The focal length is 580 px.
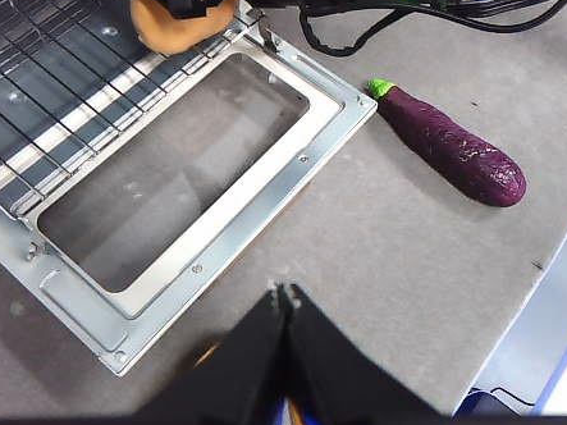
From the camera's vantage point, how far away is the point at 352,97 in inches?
19.14

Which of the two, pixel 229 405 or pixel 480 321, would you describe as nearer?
pixel 229 405

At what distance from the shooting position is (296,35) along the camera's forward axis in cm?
56.9

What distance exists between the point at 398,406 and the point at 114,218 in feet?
1.37

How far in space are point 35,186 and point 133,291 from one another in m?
0.11

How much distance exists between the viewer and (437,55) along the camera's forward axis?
1.872 feet

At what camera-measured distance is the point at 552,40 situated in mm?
591

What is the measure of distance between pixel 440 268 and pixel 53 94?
0.35 meters

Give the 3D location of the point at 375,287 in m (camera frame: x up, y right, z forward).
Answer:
(-0.059, 0.072, 0.460)

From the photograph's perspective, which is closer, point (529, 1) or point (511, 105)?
point (529, 1)

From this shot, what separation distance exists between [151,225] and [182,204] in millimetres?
31

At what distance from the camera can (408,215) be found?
0.49m

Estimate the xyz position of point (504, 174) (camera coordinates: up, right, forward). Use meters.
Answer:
(0.031, 0.180, 0.473)

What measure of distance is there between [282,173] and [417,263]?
0.433 feet

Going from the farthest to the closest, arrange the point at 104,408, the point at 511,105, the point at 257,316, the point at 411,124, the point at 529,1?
the point at 511,105 > the point at 411,124 > the point at 104,408 > the point at 529,1 > the point at 257,316

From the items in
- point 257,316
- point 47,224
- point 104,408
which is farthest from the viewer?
point 47,224

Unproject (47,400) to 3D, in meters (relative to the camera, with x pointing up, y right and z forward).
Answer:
(-0.128, -0.161, 0.406)

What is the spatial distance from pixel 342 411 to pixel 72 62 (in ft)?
1.61

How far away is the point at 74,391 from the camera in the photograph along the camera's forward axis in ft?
1.34

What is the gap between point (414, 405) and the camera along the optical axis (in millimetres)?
80

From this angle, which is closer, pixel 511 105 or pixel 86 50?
pixel 86 50

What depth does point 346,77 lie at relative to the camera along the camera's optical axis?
1.805ft

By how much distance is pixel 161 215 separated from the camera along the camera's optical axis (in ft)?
1.55
